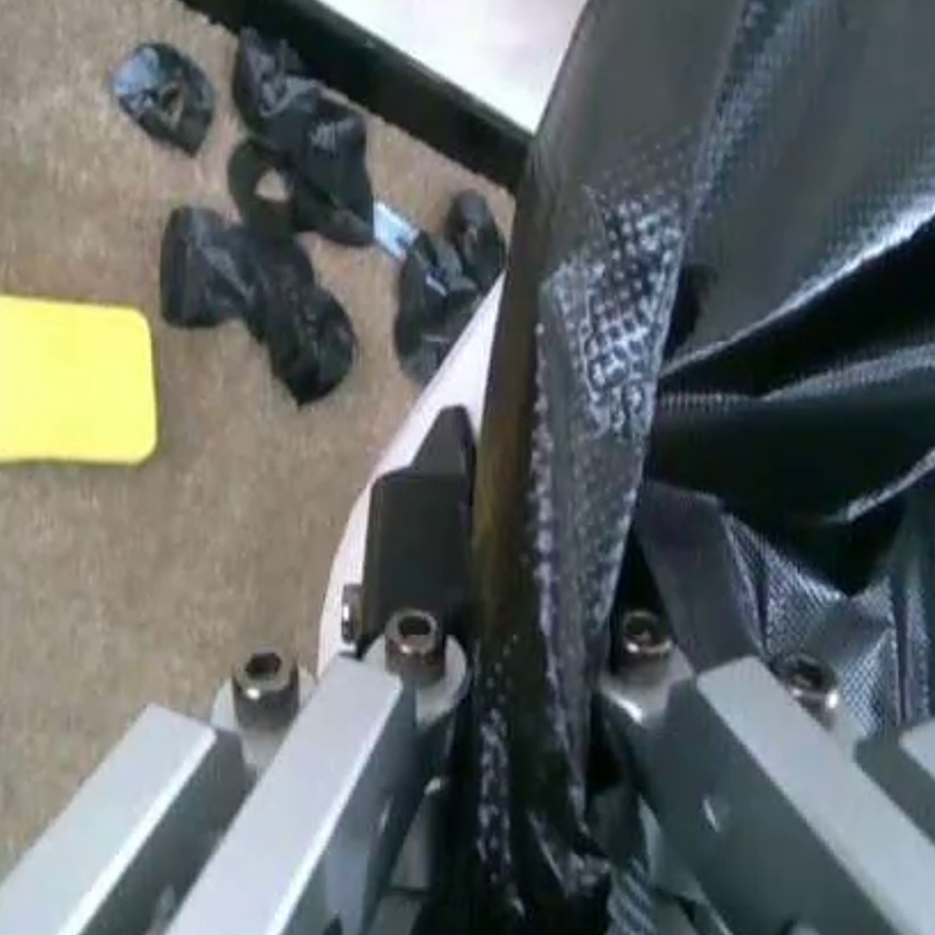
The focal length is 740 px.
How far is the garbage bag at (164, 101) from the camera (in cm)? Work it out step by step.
Real size ≈ 5.3 cm
Opposite edges: (140, 126), (198, 68)
Size in pixels = √((198 − 140)² + (126 − 68)²) = 82 px
Distance from the camera = focal length × real size ÷ size in pixels = 740 × 5.3 ÷ 82 = 47.8 cm
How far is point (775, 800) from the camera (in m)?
0.069
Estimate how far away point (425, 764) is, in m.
0.093
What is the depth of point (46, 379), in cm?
40.8
